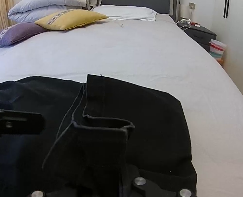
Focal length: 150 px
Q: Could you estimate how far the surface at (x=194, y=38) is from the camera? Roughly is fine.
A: 141 centimetres.
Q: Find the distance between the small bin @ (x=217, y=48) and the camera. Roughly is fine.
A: 124 centimetres.
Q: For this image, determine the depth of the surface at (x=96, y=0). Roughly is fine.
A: 137 centimetres.
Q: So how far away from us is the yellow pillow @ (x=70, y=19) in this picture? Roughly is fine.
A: 77 centimetres.
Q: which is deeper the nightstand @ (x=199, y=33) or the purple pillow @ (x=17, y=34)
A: The nightstand.
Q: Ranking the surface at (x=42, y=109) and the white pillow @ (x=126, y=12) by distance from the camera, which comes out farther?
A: The white pillow @ (x=126, y=12).
